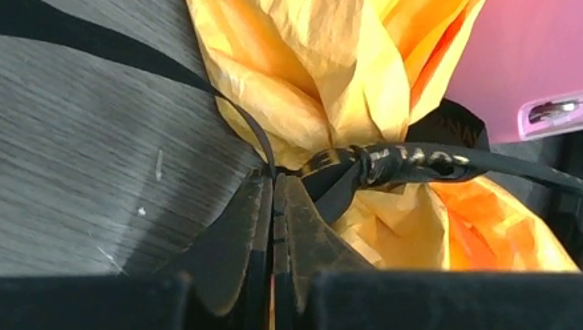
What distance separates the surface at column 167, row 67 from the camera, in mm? 212
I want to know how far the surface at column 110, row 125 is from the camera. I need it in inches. 7.8
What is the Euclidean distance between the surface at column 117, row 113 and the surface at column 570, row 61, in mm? 187
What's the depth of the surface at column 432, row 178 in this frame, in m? 0.206
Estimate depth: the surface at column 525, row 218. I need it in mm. 246
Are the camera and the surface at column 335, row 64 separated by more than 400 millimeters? no
